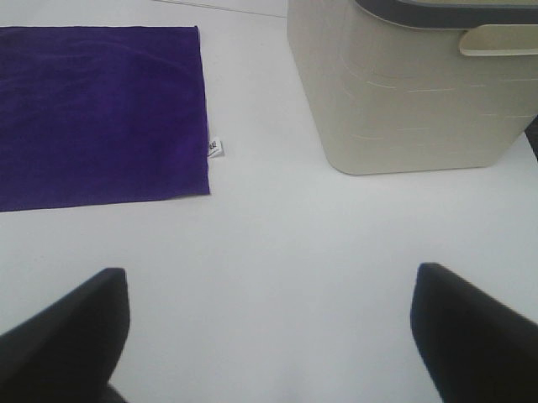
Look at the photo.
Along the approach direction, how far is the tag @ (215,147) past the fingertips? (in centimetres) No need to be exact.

About 36cm.

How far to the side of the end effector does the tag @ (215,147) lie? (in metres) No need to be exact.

Something like 0.05m left.

